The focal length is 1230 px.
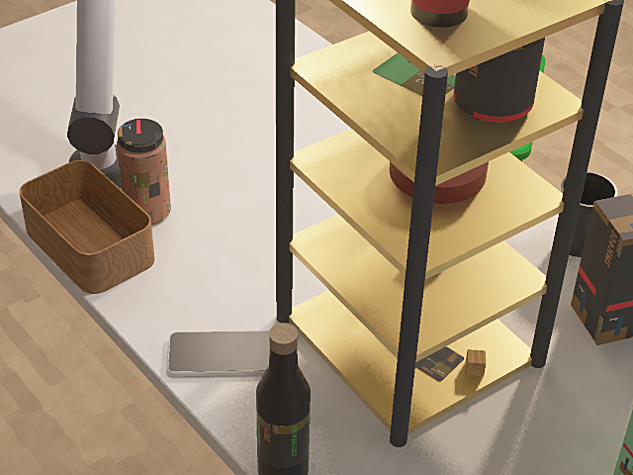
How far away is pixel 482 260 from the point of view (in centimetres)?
150.4

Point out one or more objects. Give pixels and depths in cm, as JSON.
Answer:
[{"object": "jar", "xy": [144, 166], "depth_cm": 167.6}, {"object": "bottle", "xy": [283, 408], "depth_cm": 132.5}]

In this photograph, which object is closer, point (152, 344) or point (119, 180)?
point (152, 344)

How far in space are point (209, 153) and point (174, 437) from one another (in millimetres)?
944

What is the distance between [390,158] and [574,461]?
0.469 metres

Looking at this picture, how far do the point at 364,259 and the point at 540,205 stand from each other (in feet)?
0.775

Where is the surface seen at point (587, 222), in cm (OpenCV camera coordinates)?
(36.9, -2.1, 166.7)

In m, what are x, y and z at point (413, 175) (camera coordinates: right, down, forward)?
(0.097, -0.061, 1.217)

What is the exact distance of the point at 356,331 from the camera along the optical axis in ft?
5.224

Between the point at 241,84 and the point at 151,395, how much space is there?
3.126ft

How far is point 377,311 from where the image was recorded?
4.714 feet

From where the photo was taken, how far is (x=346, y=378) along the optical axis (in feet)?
5.026

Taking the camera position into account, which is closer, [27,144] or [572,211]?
[572,211]

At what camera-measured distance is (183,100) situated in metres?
1.979

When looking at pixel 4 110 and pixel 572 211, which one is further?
pixel 4 110

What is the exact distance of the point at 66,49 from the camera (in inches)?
81.86

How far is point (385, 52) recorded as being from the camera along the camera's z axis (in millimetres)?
1370

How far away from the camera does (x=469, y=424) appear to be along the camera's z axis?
4.910ft
